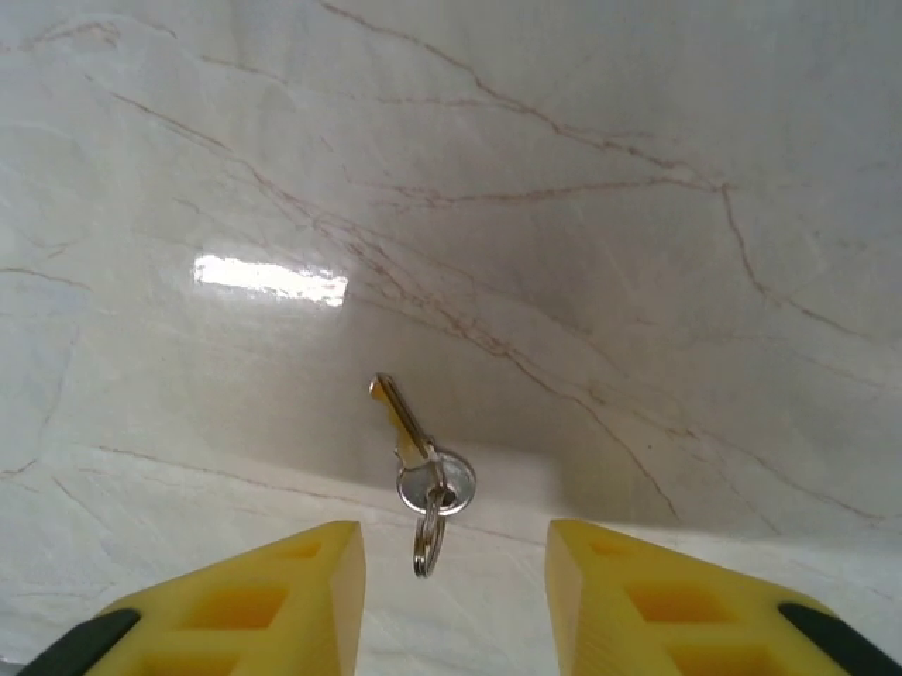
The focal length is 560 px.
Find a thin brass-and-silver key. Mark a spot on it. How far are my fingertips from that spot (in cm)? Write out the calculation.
Where the fingertips would meet: at (453, 548), depth ≈ 9.3 cm
Thin brass-and-silver key: at (437, 482), depth ≈ 10.1 cm
Ahead = object depth − fingertip depth = 10.1 − 9.3 = 0.8 cm
Right of the fingertips ≈ -0.3 cm
Down from the fingertips ≈ -0.9 cm
Distance = √(ahead² + right² + down²) = √(0.8² + (-0.3)² + (-0.9)²) = 1.2 cm
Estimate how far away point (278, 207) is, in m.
0.081
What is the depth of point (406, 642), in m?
0.128
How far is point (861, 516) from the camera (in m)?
0.090
